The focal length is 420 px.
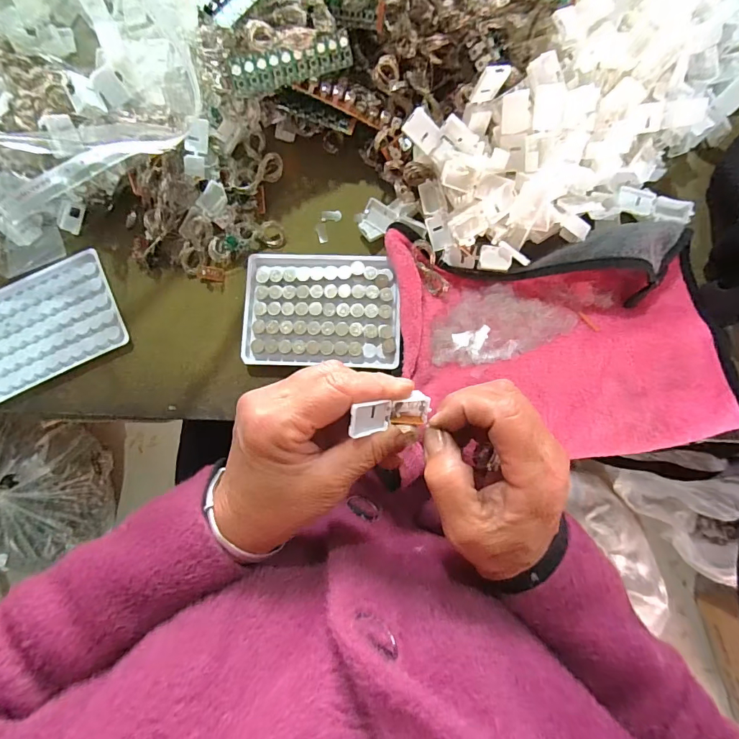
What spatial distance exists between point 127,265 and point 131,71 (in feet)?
0.500

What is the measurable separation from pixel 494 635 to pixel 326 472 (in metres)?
0.126

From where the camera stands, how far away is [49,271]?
0.381 meters

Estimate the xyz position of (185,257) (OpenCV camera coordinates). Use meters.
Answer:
(-0.160, -0.097, 0.368)

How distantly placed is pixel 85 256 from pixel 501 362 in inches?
14.62

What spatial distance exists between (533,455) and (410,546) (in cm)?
13.2

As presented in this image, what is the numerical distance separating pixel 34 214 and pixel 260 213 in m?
0.189

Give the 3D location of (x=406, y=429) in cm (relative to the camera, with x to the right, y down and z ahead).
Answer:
(2.2, 3.5, 25.1)

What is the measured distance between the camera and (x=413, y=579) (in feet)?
0.880

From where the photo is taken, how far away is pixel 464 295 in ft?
1.160

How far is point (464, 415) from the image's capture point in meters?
0.239

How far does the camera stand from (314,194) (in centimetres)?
37.8

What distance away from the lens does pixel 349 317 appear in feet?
1.156

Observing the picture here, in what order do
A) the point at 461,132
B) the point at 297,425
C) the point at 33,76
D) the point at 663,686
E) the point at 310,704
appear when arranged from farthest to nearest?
the point at 33,76 > the point at 461,132 > the point at 663,686 > the point at 297,425 > the point at 310,704

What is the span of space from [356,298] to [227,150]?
7.10 inches

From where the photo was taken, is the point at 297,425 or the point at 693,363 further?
the point at 693,363

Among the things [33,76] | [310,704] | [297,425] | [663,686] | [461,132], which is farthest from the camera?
[33,76]

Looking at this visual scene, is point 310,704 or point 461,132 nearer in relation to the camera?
point 310,704

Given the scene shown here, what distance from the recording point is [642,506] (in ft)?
3.212

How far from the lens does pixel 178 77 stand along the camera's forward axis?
0.362 meters

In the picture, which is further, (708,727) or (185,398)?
(185,398)

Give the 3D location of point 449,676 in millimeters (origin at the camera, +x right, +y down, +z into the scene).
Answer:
(38, 147, 203)

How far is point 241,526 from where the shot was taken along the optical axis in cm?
23.0
